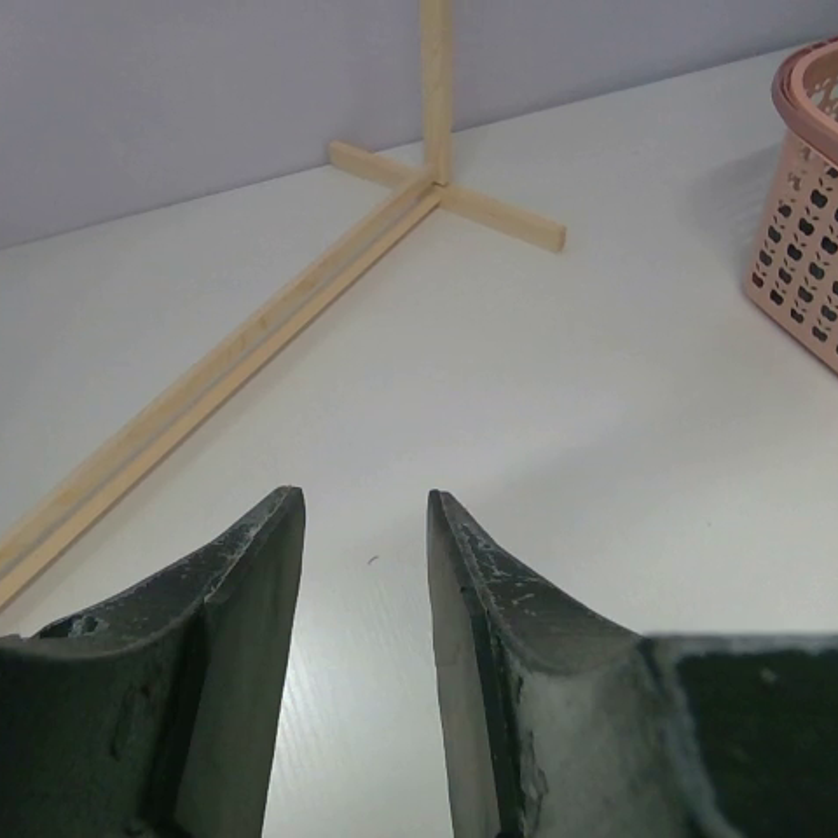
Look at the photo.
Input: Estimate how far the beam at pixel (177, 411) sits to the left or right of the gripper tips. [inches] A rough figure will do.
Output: It's 6 inches left.
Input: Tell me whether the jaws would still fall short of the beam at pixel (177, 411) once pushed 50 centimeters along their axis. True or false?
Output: false
